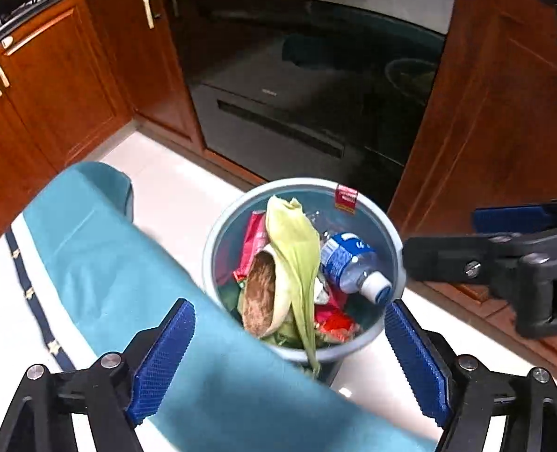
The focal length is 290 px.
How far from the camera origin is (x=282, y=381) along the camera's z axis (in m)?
0.198

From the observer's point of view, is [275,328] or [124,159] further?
[124,159]

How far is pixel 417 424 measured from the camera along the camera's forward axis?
0.517 metres

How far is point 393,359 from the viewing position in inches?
24.42

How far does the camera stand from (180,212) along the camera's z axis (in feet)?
2.971

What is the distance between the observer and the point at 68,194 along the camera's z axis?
12.81 inches

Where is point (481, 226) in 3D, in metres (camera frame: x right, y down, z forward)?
(0.135, 0.000, 0.157)

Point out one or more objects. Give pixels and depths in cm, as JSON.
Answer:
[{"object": "corn husk", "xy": [293, 248], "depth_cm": 34.1}, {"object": "plastic bottle", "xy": [352, 264], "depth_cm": 31.3}]

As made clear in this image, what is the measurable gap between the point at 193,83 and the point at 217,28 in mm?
220

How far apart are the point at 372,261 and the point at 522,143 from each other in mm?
270

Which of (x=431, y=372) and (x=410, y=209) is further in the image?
(x=410, y=209)

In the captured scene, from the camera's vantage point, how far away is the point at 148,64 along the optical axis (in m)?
0.714

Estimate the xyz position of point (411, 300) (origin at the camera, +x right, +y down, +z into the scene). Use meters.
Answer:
(0.357, 0.201, 0.699)

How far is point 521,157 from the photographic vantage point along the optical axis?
28.4 centimetres

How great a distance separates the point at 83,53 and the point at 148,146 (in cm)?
50.8

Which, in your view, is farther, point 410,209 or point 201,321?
point 410,209

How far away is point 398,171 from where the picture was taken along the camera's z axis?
47.4 centimetres
